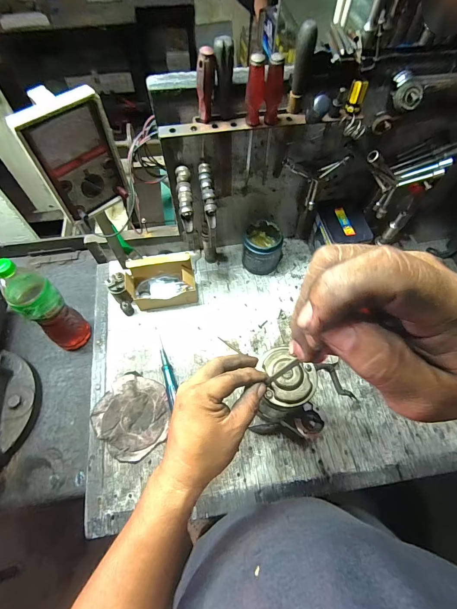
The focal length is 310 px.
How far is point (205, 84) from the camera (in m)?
0.436
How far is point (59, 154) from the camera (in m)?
0.450
